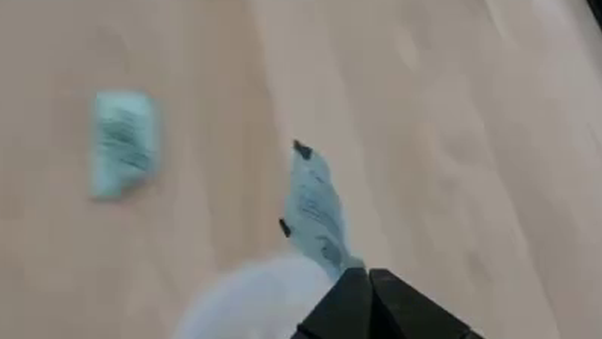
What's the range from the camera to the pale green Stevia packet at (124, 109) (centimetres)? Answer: I'd say 25.7 cm.
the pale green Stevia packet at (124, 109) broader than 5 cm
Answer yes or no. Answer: No.
